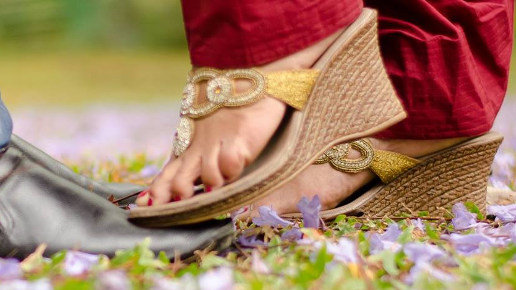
The distance between the lens and the gold wedge sandal located at (302, 130) is 90.4 cm.
The distance between the lens and the point at (30, 212) is 86.2 cm.
The distance between the lens and the point at (198, 228) is 88.6 cm.
The distance between the lens and the sandal strap located at (229, 98) is 91.1 cm.
The distance between the lens and the black leather shoe located at (38, 217) is 86.2 cm.
